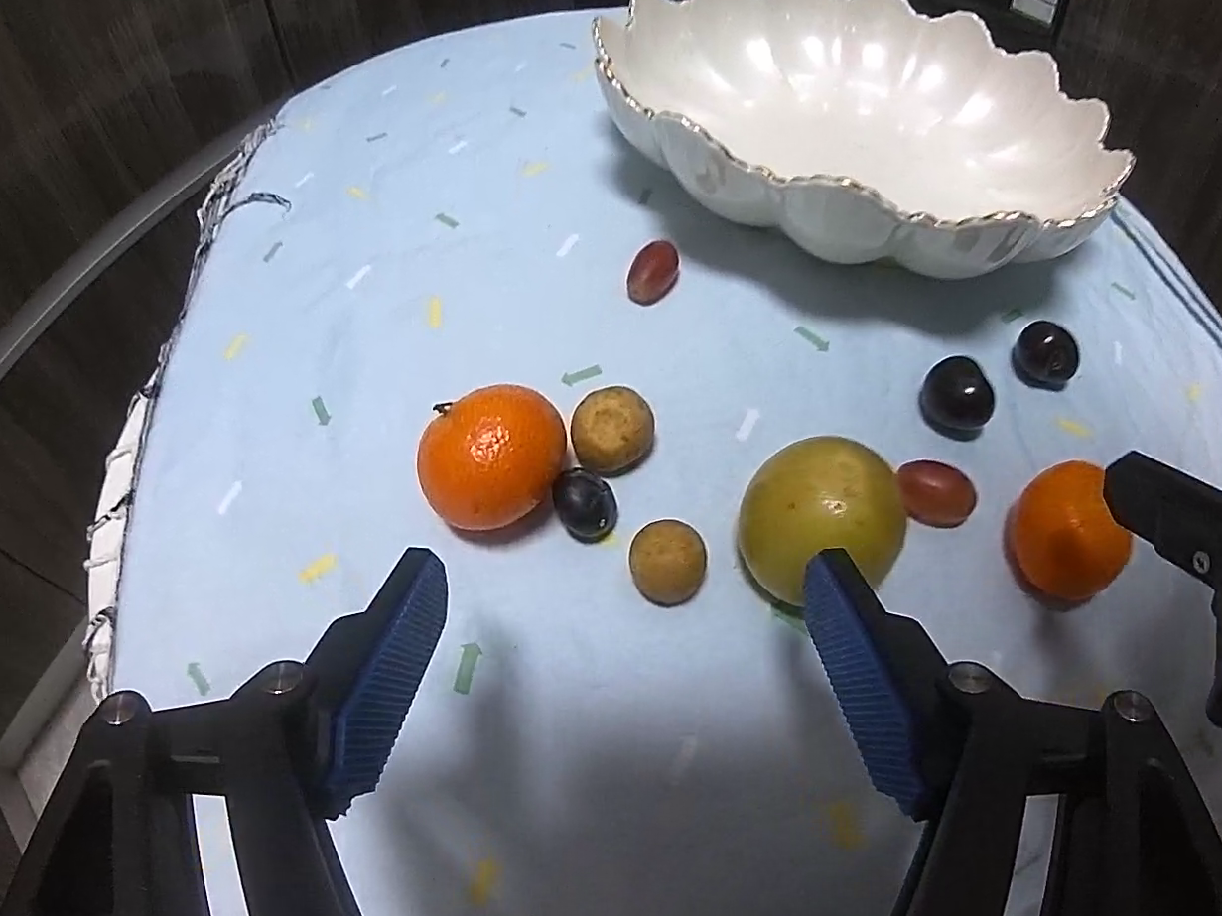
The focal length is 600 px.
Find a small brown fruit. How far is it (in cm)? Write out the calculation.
Pixel: (612, 429)
Endpoints: (612, 386), (612, 476)
Apparent size = 476 - 386 = 90 px
True size ≈ 2.8 cm
Depth = focal length · true size / apparent size = 600 · 2.8 / 90 = 18.7 cm
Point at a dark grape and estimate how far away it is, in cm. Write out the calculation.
Pixel: (585, 503)
Endpoints: (563, 471), (606, 537)
Apparent size = √((606 - 563)² + (537 - 471)²) = 79 px
True size ≈ 2.3 cm
Depth = focal length · true size / apparent size = 600 · 2.3 / 79 = 17.5 cm
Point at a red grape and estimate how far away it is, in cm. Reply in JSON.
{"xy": [935, 493], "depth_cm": 17.0}
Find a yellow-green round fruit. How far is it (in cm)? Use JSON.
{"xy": [821, 518], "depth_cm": 14.1}
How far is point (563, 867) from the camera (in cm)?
12.3
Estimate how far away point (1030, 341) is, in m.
0.200
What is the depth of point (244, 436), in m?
0.204
